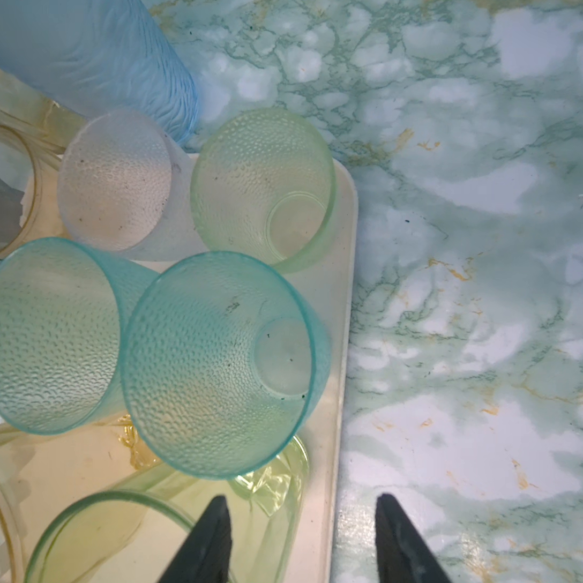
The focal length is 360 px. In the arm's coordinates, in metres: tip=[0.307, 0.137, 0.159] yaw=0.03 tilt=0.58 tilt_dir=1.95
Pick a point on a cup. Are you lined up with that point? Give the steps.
Cup: at (124, 176)
Spot straight below the gripper: (344, 408)
Error right in the picture ≈ -0.109 m
Error up in the picture ≈ 0.122 m
Picture right, in the arm's axes = (cos(yaw), sin(yaw)) = (cos(0.03), sin(0.03)) = (1.000, 0.030)
Picture up, in the arm's axes = (-sin(yaw), cos(yaw)) = (-0.030, 1.000)
Move = error right · picture right + error up · picture up = -0.109 · (1.000, 0.030) + 0.122 · (-0.030, 1.000) = (-0.113, 0.119) m
Goal = tip + move = (0.307, 0.137) + (-0.113, 0.119) = (0.194, 0.256) m
Length of the move = √((-0.113)² + 0.119²) = 0.164 m
Lined up (within 0.02 m)? 0.164 ≥ 0.02, so no
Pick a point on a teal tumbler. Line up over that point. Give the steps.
Teal tumbler: at (59, 297)
Spot straight below the gripper: (344, 408)
Error right in the picture ≈ -0.113 m
Error up in the picture ≈ 0.059 m
Picture right, in the arm's axes = (cos(yaw), sin(yaw)) = (cos(0.03), sin(0.03)) = (1.000, 0.030)
Picture up, in the arm's axes = (-sin(yaw), cos(yaw)) = (-0.030, 1.000)
Move = error right · picture right + error up · picture up = -0.113 · (1.000, 0.030) + 0.059 · (-0.030, 1.000) = (-0.115, 0.056) m
Goal = tip + move = (0.307, 0.137) + (-0.115, 0.056) = (0.192, 0.193) m
Length of the move = √((-0.115)² + 0.056²) = 0.128 m
Lined up to begin with (within 0.02 m)? 0.128 ≥ 0.02, so no
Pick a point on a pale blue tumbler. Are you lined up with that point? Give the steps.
Pale blue tumbler: at (88, 49)
Spot straight below the gripper: (344, 408)
Error right in the picture ≈ -0.115 m
Error up in the picture ≈ 0.174 m
Picture right, in the arm's axes = (cos(yaw), sin(yaw)) = (cos(0.03), sin(0.03)) = (1.000, 0.030)
Picture up, in the arm's axes = (-sin(yaw), cos(yaw)) = (-0.030, 1.000)
Move = error right · picture right + error up · picture up = -0.115 · (1.000, 0.030) + 0.174 · (-0.030, 1.000) = (-0.120, 0.171) m
Goal = tip + move = (0.307, 0.137) + (-0.120, 0.171) = (0.187, 0.308) m
Length of the move = √((-0.120)² + 0.171²) = 0.209 m
Lined up (within 0.02 m)? 0.209 ≥ 0.02, so no
